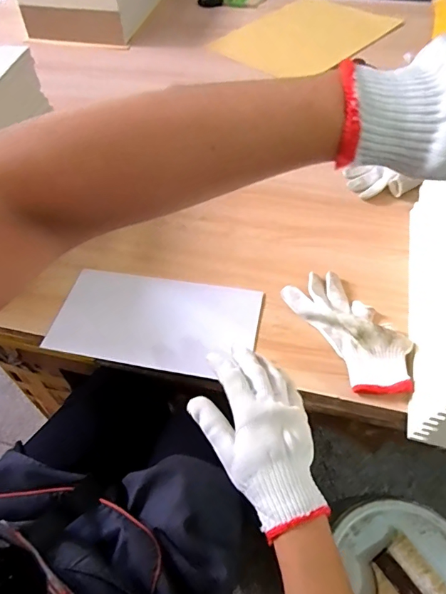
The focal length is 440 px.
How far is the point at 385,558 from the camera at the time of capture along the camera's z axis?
68.4cm

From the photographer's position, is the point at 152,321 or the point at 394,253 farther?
the point at 394,253

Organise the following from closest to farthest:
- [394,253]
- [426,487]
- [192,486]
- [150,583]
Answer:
[150,583] < [192,486] < [394,253] < [426,487]

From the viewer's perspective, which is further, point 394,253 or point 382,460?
point 382,460

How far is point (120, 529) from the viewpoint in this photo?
50.9cm

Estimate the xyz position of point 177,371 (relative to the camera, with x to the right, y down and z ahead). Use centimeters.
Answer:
(-5.5, 9.0, 53.0)

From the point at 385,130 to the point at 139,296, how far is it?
0.403 meters

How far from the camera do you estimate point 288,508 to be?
0.360 m

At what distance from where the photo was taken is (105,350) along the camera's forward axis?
543 mm

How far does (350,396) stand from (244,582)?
0.806 m

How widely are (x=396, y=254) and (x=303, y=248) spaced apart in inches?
5.31

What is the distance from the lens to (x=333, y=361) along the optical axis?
531 mm

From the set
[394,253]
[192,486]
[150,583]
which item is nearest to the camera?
[150,583]

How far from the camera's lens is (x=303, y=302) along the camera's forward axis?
1.860 feet

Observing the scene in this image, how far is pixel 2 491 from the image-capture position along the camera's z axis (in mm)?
529

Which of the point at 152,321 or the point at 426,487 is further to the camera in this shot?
the point at 426,487

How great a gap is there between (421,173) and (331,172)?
521mm

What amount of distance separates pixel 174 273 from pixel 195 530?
33.3 cm

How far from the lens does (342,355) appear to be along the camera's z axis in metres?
0.531

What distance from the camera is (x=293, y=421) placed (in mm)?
406

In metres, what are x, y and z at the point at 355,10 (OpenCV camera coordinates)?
(0.357, -0.769, 1.171)

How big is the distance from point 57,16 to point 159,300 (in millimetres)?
861

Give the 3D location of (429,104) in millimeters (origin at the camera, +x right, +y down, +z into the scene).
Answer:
(110, -102, 232)
